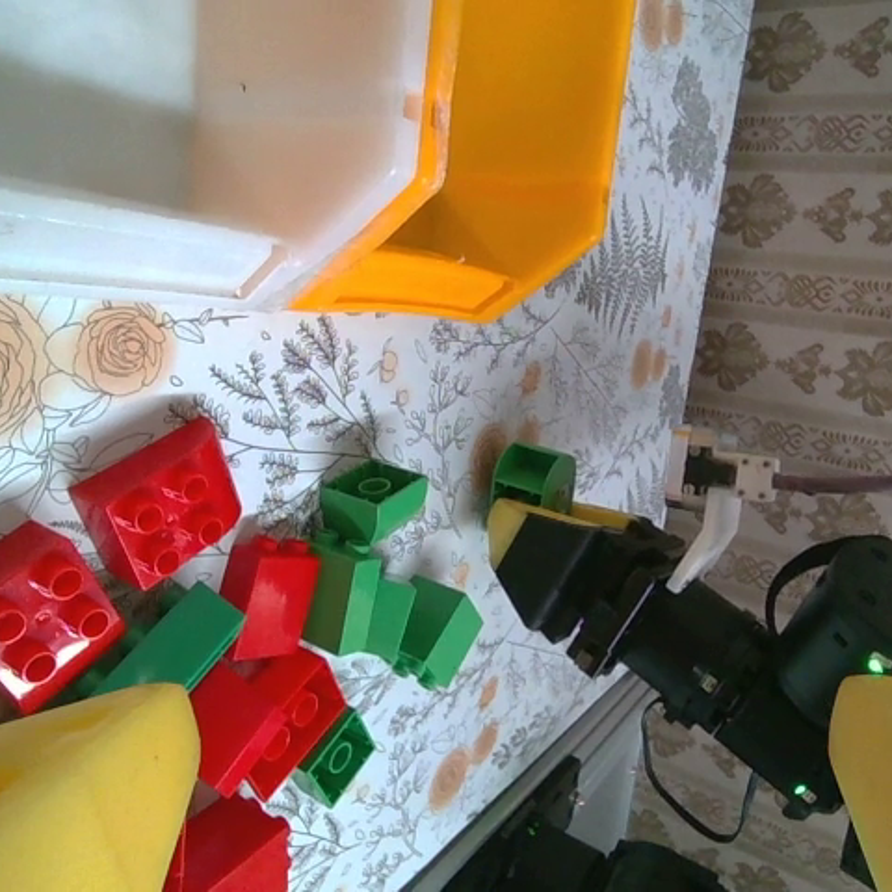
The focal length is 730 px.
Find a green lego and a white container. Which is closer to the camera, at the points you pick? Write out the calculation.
Green lego: pixel (378, 497), depth ≈ 29.0 cm
White container: pixel (138, 149), depth ≈ 20.1 cm
Depths: 20.1 < 29.0
Closer: white container
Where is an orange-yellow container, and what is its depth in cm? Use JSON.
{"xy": [519, 209], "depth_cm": 29.3}
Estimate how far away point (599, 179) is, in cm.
27.8
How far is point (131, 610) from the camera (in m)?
0.230
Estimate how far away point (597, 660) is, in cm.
33.3
